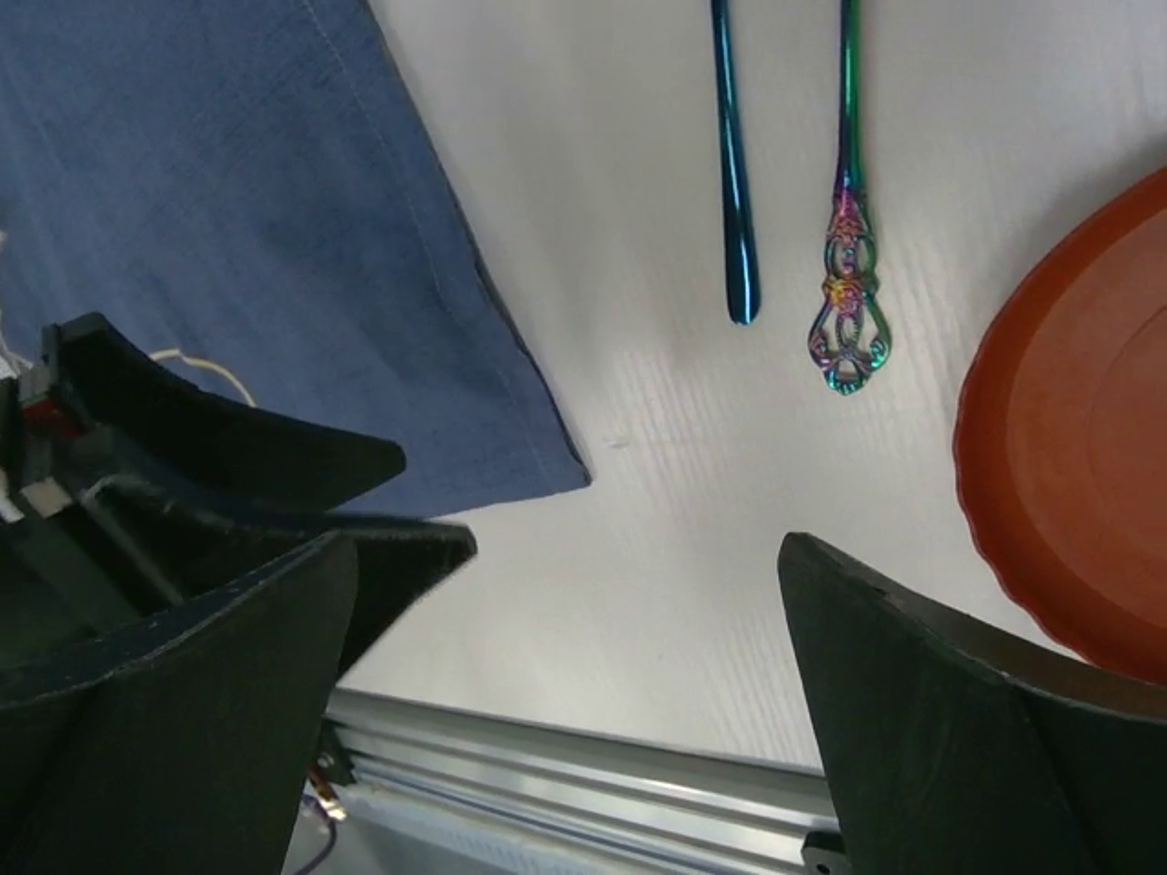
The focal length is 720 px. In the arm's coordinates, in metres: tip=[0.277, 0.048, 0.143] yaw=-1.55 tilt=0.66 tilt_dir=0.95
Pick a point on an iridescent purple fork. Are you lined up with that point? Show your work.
Iridescent purple fork: at (848, 347)
Spot straight below the gripper: (768, 349)
Error right in the image ~ 0.027 m
Error up in the image ~ 0.006 m
Image right, in the arm's axes = (cos(yaw), sin(yaw)) = (cos(-1.55), sin(-1.55)) = (0.021, -1.000)
Image up, in the arm's axes = (-sin(yaw), cos(yaw)) = (1.000, 0.021)
Move = error right * image right + error up * image up = 0.027 * (0.021, -1.000) + 0.006 * (1.000, 0.021) = (0.007, -0.027) m
Target = tip + move = (0.277, 0.048) + (0.007, -0.027) = (0.284, 0.021) m
Length of the move = sqrt(0.007**2 + (-0.027)**2) = 0.028 m
Lined up (within 0.02 m)? 0.028 >= 0.02, so no
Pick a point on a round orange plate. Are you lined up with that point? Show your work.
Round orange plate: at (1063, 400)
Spot straight below the gripper: (768, 349)
Error right in the image ~ 0.089 m
Error up in the image ~ 0.004 m
Image right, in the arm's axes = (cos(yaw), sin(yaw)) = (cos(-1.55), sin(-1.55)) = (0.021, -1.000)
Image up, in the arm's axes = (-sin(yaw), cos(yaw)) = (1.000, 0.021)
Move = error right * image right + error up * image up = 0.089 * (0.021, -1.000) + 0.004 * (1.000, 0.021) = (0.006, -0.089) m
Target = tip + move = (0.277, 0.048) + (0.006, -0.089) = (0.283, -0.041) m
Length of the move = sqrt(0.006**2 + (-0.089)**2) = 0.089 m
Lined up (within 0.02 m)? 0.089 >= 0.02, so no
